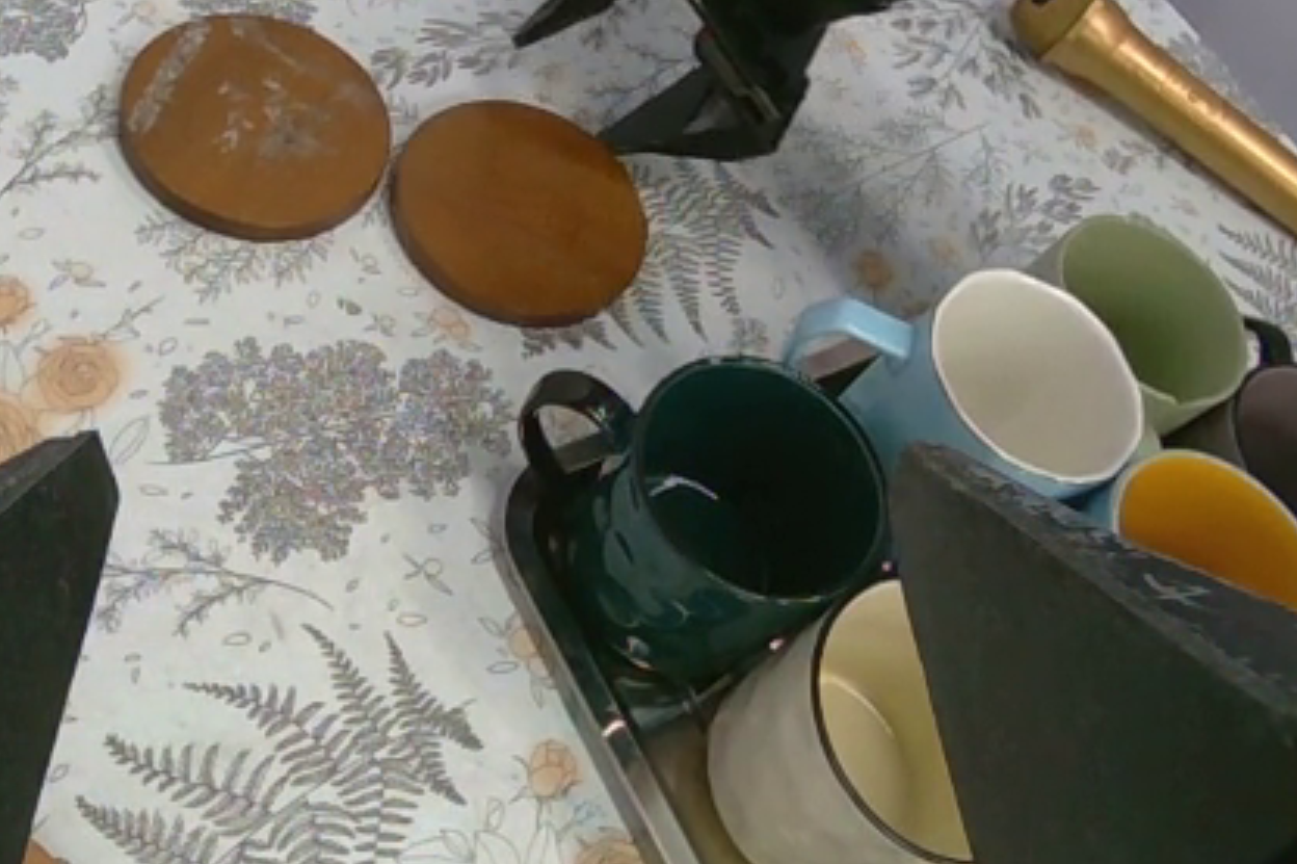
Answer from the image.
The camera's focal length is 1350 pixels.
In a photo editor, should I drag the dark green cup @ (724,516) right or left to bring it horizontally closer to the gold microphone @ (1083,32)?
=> right
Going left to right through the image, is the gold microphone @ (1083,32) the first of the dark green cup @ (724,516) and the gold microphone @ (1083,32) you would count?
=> no
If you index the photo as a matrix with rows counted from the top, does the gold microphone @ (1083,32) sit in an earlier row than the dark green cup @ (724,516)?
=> yes
